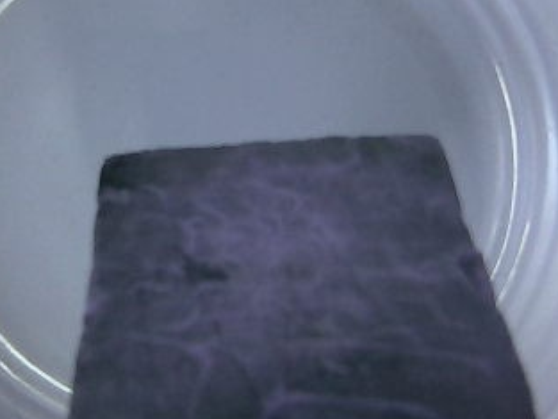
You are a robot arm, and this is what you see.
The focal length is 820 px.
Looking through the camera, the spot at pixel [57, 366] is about 22 cm away.
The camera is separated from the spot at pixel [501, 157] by 21 cm.
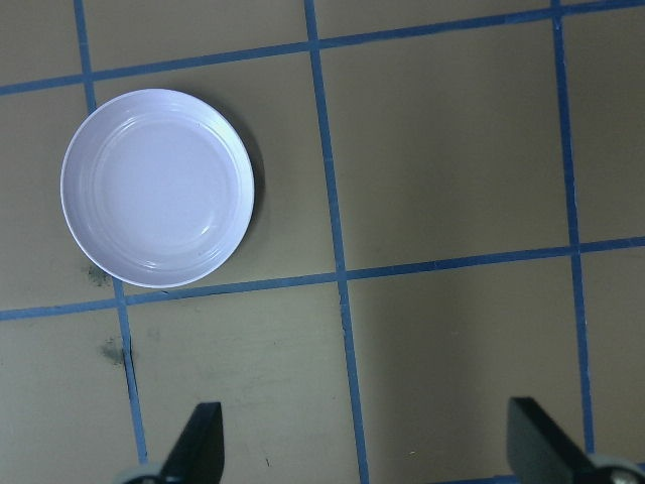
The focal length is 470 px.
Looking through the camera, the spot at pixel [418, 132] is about 47 cm away.
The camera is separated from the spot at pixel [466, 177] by 48 cm.
